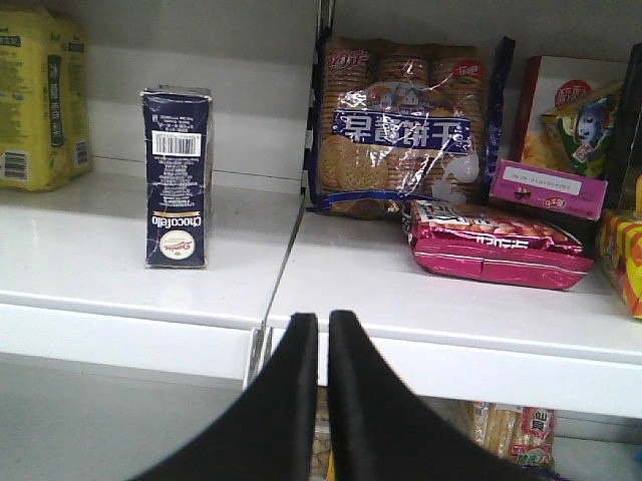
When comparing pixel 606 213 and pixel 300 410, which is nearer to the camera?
pixel 300 410

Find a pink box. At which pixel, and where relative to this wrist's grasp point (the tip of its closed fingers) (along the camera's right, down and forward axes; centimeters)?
(552, 185), offset (19.1, -6.1, 29.2)

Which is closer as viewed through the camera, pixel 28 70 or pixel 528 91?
pixel 28 70

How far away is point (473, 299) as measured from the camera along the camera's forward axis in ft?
1.114

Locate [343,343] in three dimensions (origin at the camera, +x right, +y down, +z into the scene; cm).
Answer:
(0.5, 2.4, 9.8)

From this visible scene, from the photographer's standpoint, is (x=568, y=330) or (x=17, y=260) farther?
(x=17, y=260)

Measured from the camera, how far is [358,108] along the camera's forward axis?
0.505m

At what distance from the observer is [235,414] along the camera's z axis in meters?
0.074

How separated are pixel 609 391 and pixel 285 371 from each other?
0.848ft

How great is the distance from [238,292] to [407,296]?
4.52 inches

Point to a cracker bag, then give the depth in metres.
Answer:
[402, 130], 0.505 metres

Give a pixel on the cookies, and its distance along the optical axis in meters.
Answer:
(178, 179), 0.334 meters

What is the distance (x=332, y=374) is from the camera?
100 millimetres

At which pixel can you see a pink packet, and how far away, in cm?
(493,246), 35.8 cm

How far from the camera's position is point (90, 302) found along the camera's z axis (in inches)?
11.88

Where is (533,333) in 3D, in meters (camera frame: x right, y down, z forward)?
(0.127, 0.065, 0.297)

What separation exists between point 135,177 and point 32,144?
0.447 ft

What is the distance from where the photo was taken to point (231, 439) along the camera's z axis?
0.067m

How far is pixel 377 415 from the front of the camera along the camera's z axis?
2.89 inches

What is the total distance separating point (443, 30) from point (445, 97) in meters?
0.098

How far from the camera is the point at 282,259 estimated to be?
40.2 cm
